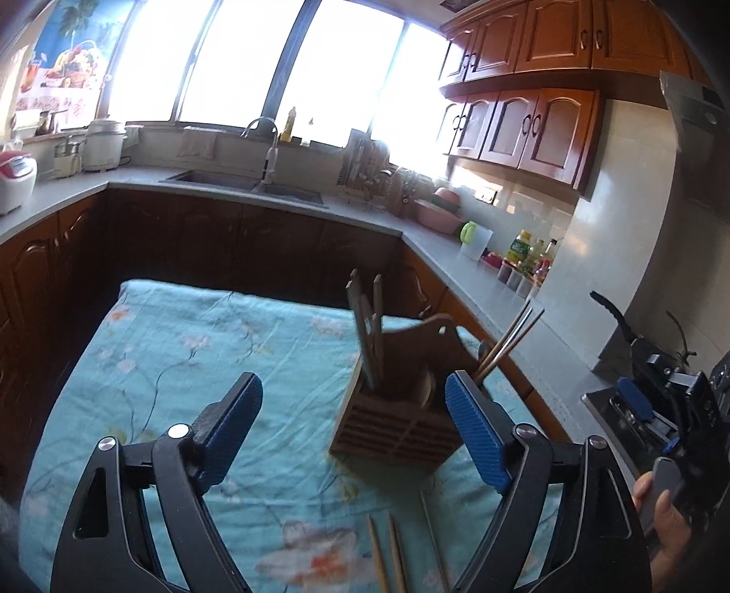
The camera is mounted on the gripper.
quick check: the floral tablecloth at x=183, y=356 or the wooden holder at x=402, y=411 closer to cam? the wooden holder
From the camera's point of view, which is nearer: the spot at x=330, y=192 or the spot at x=123, y=195? It's the spot at x=123, y=195.
Estimate the true distance between the floral tablecloth at x=183, y=356 and the spot at x=318, y=462. In cm, please. A rough figure will do. The distance is about 23 centimetres.
Checking: how far is the spot at x=318, y=462 from my camera right now, in cm? A rough figure will do. About 28 centimetres from the camera.
How far does the spot at x=330, y=192 sit from the spot at x=175, y=159, in cm? A rough figure will do. roughly 98 centimetres
please estimate depth for the spot at x=264, y=443
In cm, please. A rough figure will do. Its depth is about 28 centimetres.
For this image, determine the depth of the spot at x=258, y=236. In cm, please. A rough figure will do. Its depth is about 113 centimetres.
how far away is the spot at x=258, y=236 from the wooden holder at x=402, y=411
In cm, please. A rough figure will do. Around 105 centimetres.
